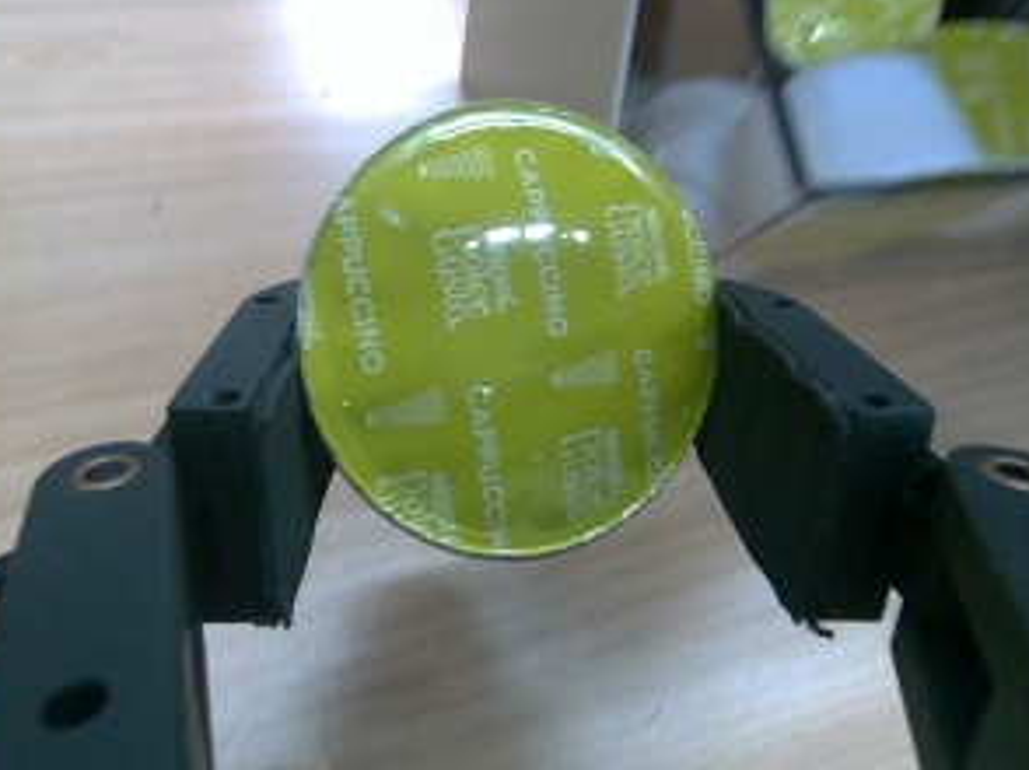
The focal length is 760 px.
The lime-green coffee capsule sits 8 cm from the camera.
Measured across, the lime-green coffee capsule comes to 5 cm.
